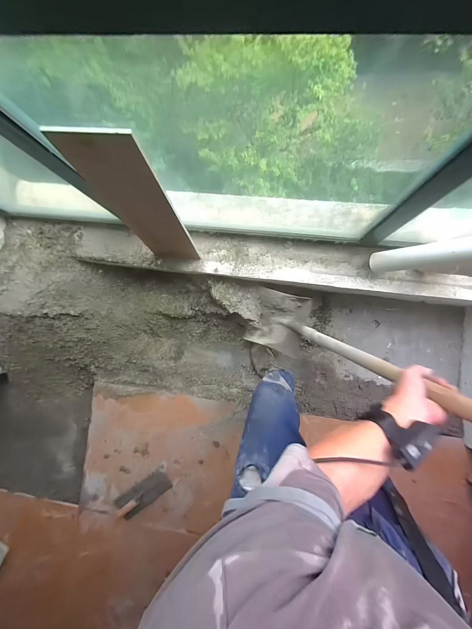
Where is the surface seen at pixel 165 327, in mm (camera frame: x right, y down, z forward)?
(-334, 60, 1256)

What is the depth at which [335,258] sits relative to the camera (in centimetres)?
102.0

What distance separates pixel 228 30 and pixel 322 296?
916 millimetres

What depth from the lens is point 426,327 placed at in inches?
45.57

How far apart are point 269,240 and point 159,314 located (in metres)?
0.584

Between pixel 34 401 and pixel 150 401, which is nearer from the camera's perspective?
pixel 150 401

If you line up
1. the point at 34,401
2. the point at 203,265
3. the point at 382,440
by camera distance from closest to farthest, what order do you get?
the point at 382,440 → the point at 203,265 → the point at 34,401

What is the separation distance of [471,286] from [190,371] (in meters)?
1.163

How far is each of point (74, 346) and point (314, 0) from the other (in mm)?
1284

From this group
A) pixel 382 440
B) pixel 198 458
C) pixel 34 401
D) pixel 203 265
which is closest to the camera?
pixel 382 440

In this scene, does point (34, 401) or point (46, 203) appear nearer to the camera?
point (46, 203)

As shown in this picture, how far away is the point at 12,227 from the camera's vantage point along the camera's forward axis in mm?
1142

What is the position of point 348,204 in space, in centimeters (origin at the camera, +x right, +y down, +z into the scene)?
(44.7, -43.7, 105.8)

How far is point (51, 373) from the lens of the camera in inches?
47.31

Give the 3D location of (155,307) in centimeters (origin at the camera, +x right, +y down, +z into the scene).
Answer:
(-36.6, -3.4, 120.1)

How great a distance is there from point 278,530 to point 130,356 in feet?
3.908

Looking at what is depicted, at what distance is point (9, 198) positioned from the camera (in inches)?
45.33

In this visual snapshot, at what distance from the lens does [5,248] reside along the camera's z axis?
111.9cm

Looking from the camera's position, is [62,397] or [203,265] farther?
[62,397]

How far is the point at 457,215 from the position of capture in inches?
42.20

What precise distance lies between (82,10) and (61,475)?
1672mm

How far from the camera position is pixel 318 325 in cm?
119.3

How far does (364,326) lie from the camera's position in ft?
3.888
